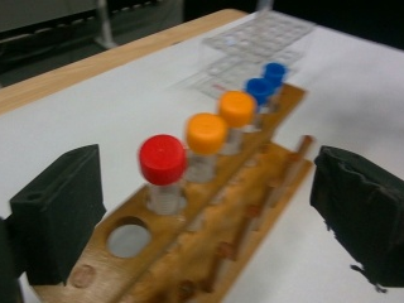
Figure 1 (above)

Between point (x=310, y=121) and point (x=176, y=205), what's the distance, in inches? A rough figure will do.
Straight line: 11 in.
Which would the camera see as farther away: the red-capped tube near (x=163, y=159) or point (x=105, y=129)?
The more distant is point (x=105, y=129).
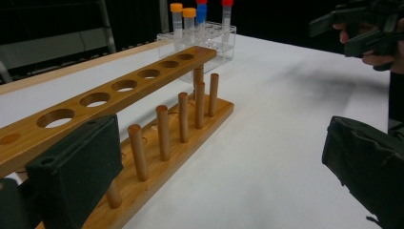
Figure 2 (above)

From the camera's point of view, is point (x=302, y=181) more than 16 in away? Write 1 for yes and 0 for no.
0
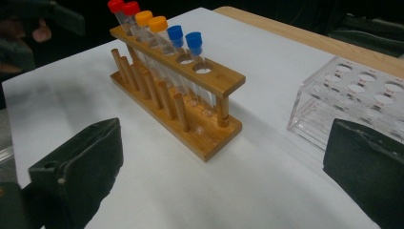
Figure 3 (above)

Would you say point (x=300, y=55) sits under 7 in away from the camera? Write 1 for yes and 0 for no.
0
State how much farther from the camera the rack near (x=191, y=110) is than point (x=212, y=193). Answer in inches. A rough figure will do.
by 3 in
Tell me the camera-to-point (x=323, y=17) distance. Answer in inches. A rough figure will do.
Close to 56 in.
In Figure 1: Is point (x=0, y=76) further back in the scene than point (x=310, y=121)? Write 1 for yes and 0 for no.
1
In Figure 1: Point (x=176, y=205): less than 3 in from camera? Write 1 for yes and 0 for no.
0
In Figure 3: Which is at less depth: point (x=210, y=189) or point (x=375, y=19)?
Point (x=210, y=189), by the look of it.
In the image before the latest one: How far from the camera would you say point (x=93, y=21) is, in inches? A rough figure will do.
Point (x=93, y=21) sits about 76 in away.
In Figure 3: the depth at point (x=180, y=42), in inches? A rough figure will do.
Looks like 9 in.
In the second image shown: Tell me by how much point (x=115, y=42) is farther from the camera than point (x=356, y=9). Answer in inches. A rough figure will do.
Around 77 in deeper.
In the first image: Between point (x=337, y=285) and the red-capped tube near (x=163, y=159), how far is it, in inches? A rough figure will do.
Just about 7 in.
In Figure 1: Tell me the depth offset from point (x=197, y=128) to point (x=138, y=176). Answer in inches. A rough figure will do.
It's 5 in farther away.
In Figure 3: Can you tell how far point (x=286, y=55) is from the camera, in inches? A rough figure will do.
It's 15 in away.
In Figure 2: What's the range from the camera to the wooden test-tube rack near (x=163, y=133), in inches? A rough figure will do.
Close to 7 in.
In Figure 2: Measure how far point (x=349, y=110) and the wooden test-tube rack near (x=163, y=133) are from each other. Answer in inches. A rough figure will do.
Best guess: 11 in.
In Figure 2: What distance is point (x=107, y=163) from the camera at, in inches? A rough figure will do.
I'd say 3 in.
